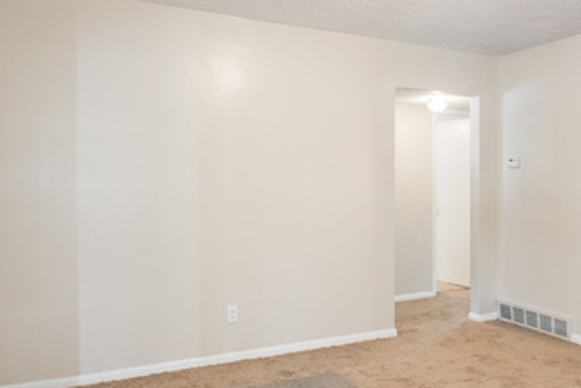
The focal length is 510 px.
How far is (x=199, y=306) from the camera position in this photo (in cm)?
372

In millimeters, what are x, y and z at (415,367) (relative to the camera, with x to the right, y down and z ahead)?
(904, 1245, 3540)

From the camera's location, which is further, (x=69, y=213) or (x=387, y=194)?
(x=387, y=194)

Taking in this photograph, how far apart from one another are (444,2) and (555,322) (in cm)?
281

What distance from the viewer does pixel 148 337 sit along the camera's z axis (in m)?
3.58

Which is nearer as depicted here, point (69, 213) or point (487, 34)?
point (69, 213)

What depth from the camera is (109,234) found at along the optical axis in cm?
349

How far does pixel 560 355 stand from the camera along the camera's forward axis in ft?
12.1

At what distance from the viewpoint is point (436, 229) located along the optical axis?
19.9ft

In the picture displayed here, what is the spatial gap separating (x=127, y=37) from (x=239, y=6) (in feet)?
2.54

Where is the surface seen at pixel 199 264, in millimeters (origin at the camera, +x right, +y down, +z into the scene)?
(-632, 508, 3721)

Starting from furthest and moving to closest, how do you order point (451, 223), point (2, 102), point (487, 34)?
1. point (451, 223)
2. point (487, 34)
3. point (2, 102)

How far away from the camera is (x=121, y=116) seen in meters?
3.52

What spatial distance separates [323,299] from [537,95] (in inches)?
102

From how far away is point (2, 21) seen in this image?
3280 mm

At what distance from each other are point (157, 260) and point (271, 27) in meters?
1.92

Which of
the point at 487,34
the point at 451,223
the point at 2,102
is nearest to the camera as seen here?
the point at 2,102

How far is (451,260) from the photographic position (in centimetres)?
680

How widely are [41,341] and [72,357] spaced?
22 centimetres

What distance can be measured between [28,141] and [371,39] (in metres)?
2.64

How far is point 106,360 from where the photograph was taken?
3.48 metres

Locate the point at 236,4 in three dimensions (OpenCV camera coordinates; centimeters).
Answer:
(-35, -129, 356)
